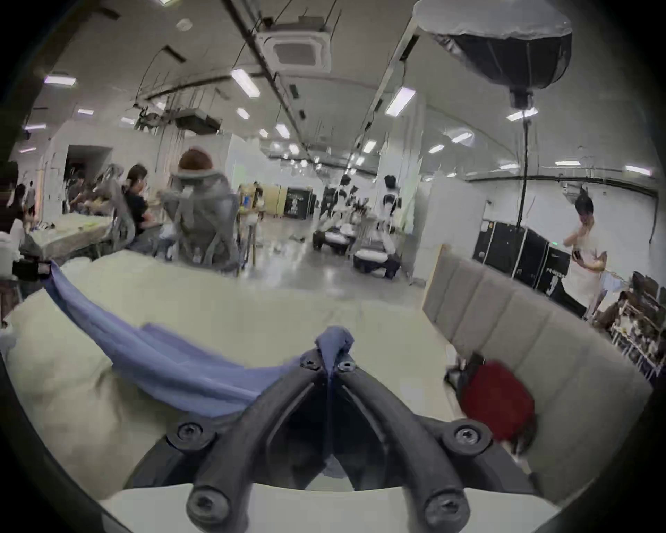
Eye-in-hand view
Q: Can you tell me whether pixel (451, 267) or pixel (317, 107) is closer to the camera?
A: pixel (451, 267)
Q: Next, the distance between pixel (219, 135) and pixel (317, 107). A rough figure will do.
A: approx. 12 feet
Q: Judge whether pixel (403, 334) lies more than 4 feet away from the camera. Answer yes or no.
A: no
Q: I want to know how far pixel (204, 312) is from the camera. A rough figure will do.
A: approx. 2 feet
